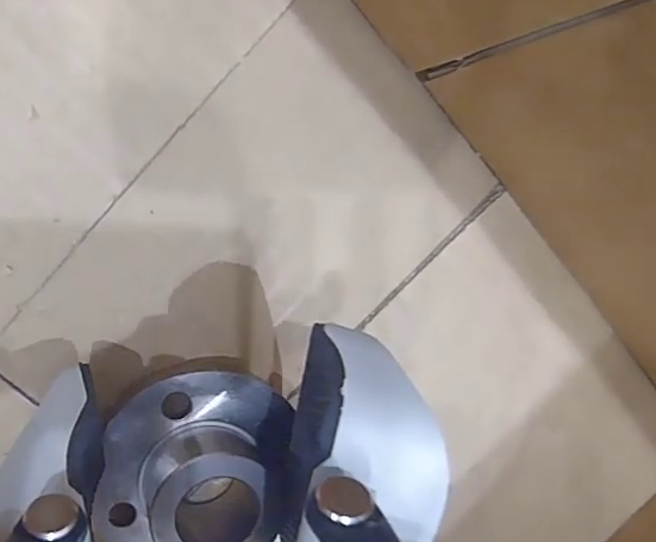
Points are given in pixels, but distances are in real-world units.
* **pixel x=183, y=199 distance from pixel x=70, y=88:** 3.1 cm.
* **farther from camera (pixel x=183, y=199 vs pixel x=81, y=515):** Pixel x=183, y=199.
* **d(pixel x=81, y=515, pixel x=388, y=403):** 5.6 cm.
* **pixel x=497, y=2 z-depth:** 10.2 cm.
* **pixel x=197, y=157 range from camera:** 12.2 cm.
* **distance between pixel x=275, y=356 and pixel x=497, y=2:** 8.0 cm.
